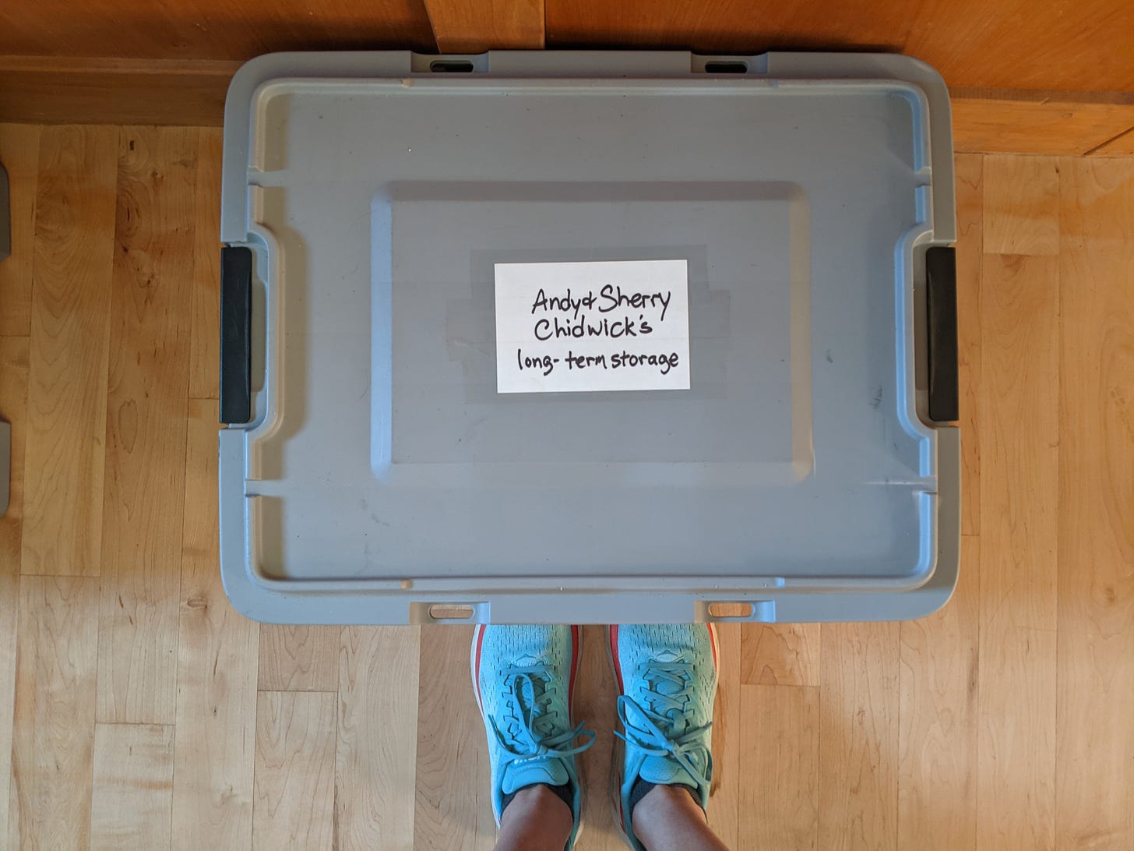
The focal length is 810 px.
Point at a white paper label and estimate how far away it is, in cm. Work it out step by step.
Pixel: (593, 326)
Edge pixels: (498, 328), (688, 323)
Span in the image = √((688 − 498)² + (328 − 323)²) = 190 px
Actual span ≈ 15.1 cm
Depth = focal length × actual span / span in the image = 810 × 15.1 / 190 = 64.4 cm
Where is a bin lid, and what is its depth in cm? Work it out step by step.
Pixel: (584, 326)
Edge pixels: (255, 343), (919, 315)
Span in the image = √((919 − 255)² + (343 − 315)²) = 665 px
Actual span ≈ 52.8 cm
Depth = focal length × actual span / span in the image = 810 × 52.8 / 665 = 64.3 cm
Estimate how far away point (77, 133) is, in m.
0.871
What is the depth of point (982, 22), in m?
0.628
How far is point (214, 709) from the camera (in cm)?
88.3
